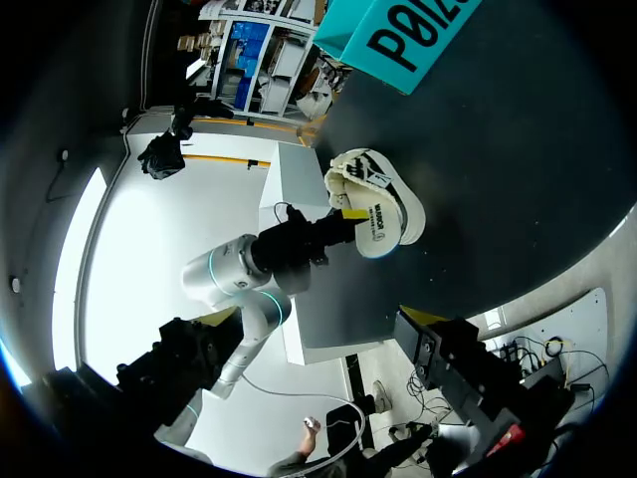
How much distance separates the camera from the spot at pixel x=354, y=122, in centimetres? 48.3
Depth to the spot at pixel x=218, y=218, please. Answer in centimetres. 167.6
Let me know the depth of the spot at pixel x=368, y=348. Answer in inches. 51.5
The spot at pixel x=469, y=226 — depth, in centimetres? 22.3
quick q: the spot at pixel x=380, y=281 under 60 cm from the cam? Yes
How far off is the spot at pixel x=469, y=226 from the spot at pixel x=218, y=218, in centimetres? 182.0
